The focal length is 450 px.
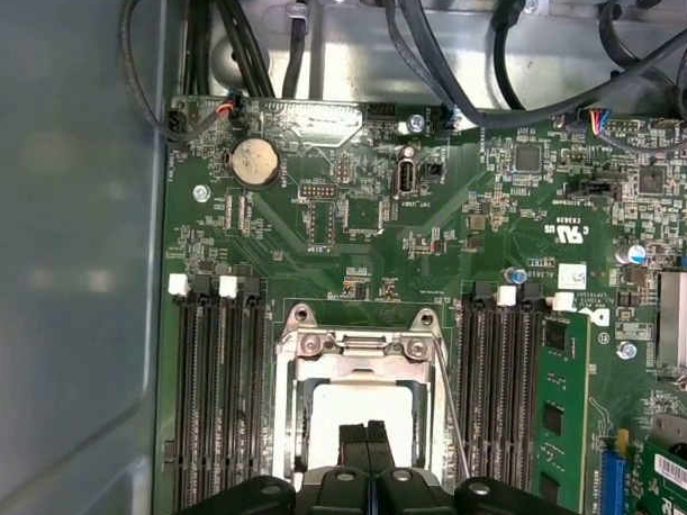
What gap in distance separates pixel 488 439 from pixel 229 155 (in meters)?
0.168

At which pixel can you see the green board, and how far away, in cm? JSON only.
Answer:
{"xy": [352, 223], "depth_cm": 20.0}

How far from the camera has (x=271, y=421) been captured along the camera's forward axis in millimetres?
195

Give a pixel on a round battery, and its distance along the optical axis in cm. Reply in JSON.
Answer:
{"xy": [251, 162], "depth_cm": 19.2}

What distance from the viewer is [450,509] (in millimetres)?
91

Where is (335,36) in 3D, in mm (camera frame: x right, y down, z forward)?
(-4, -107, 216)

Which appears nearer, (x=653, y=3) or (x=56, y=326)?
(x=56, y=326)

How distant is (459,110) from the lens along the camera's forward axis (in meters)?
0.182

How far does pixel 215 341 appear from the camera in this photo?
0.632 ft

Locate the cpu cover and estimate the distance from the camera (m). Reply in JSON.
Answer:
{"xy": [352, 370], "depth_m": 0.191}

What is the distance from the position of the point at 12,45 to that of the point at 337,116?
0.404 ft

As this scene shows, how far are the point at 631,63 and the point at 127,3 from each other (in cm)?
20.4

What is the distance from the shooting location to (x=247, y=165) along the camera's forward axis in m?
0.192

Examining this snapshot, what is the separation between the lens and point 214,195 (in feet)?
0.649

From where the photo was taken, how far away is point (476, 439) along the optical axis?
19.7 cm

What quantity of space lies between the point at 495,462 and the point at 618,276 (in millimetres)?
101

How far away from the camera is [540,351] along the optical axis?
0.193 m

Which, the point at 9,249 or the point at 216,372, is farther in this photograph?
the point at 216,372

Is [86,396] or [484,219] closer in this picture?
[86,396]

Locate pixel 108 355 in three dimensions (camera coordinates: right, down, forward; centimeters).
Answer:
(-8.4, 3.5, 15.7)
